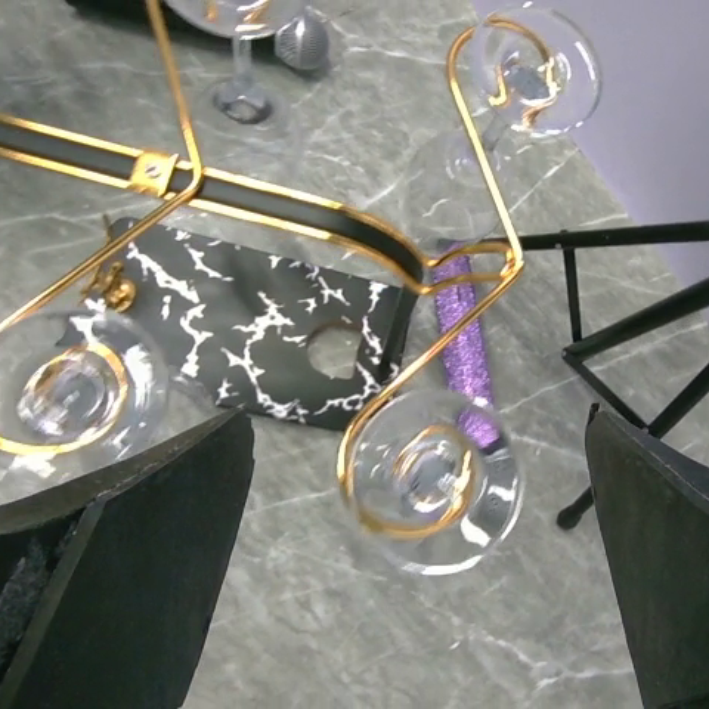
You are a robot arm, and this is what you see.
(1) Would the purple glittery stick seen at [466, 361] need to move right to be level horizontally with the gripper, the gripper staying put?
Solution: No.
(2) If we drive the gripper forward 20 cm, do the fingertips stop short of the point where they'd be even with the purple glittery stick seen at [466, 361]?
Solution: Yes.
